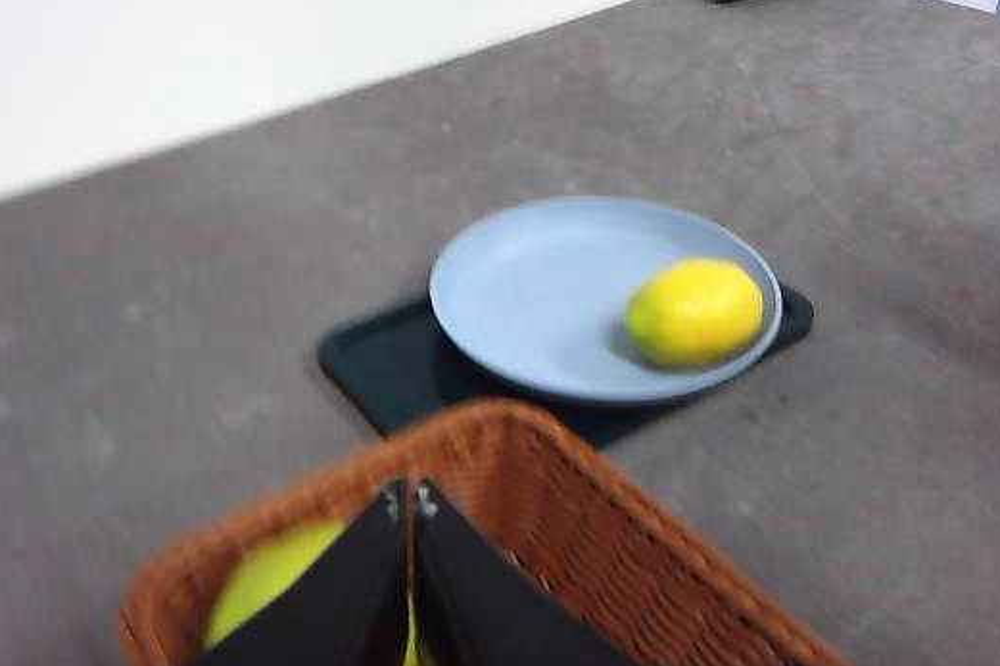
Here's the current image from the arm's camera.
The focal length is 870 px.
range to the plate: 0.565 m.
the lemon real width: 0.073 m.
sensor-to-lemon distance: 0.459 m.
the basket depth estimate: 0.345 m.
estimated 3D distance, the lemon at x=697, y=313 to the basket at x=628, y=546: 0.162 m.
